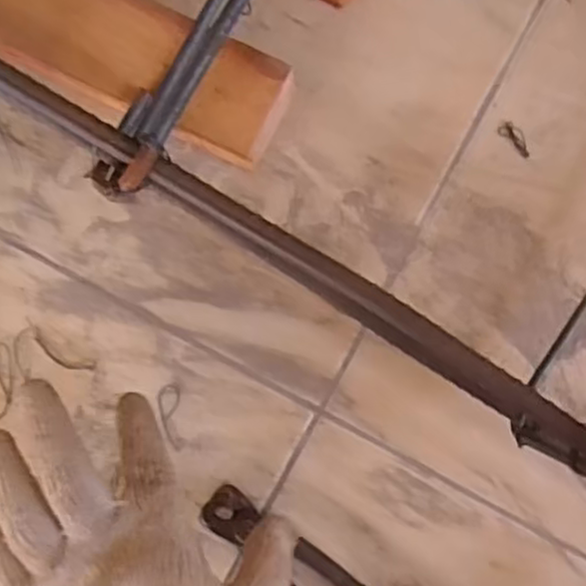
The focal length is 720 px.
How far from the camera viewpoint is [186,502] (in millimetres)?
421

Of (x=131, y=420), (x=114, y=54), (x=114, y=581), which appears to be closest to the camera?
(x=114, y=581)

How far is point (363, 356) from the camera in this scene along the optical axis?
0.435 m

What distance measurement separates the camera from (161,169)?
328 millimetres

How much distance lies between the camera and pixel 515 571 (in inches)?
16.32

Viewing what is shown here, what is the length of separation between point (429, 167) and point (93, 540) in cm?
28.4

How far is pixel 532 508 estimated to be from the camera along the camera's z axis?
0.419m

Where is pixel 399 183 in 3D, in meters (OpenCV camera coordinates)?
(0.066, -0.067, 0.446)

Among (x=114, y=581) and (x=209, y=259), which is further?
(x=209, y=259)

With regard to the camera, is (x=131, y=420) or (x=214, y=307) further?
(x=214, y=307)

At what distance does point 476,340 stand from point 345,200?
0.384 ft

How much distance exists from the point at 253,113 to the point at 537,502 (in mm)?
282

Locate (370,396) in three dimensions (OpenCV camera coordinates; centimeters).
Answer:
(4.7, 6.3, 43.2)

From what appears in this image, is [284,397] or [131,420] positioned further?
[284,397]

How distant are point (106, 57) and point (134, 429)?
0.211m

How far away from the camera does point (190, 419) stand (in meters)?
0.434

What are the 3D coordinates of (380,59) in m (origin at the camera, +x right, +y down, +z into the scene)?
(0.055, -0.146, 0.457)

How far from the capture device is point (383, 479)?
426mm

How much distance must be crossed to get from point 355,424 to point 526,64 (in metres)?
0.246

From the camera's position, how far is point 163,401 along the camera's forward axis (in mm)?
435

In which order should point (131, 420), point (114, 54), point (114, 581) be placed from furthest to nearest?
point (114, 54) → point (131, 420) → point (114, 581)

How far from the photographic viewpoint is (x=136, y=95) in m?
0.412

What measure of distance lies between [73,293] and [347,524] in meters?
0.217
